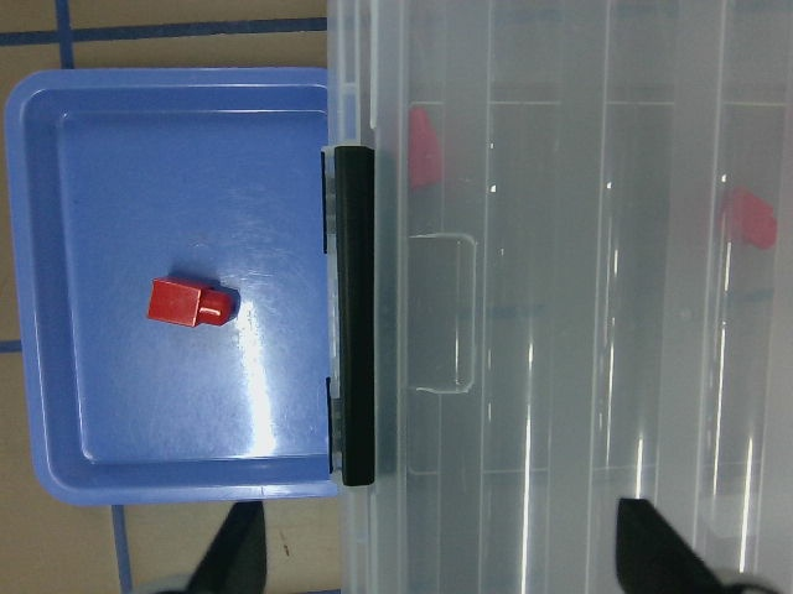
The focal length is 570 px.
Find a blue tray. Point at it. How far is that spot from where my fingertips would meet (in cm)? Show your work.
Where the fingertips would meet: pixel (443, 504), depth ≈ 16.0 cm
Blue tray: pixel (150, 173), depth ≈ 45.2 cm
Forward = object depth − fingertip depth = 45.2 − 16.0 = 29.2 cm
Right of the fingertips ≈ -21.0 cm
Down from the fingertips ≈ -15.5 cm
Straight-line distance = √(forward² + right² + down²) = √(29.2² + (-21.0)² + (-15.5)²) = 39.2 cm
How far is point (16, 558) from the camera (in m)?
0.479
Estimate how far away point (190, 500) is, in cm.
45.8
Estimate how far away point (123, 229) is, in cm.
45.6
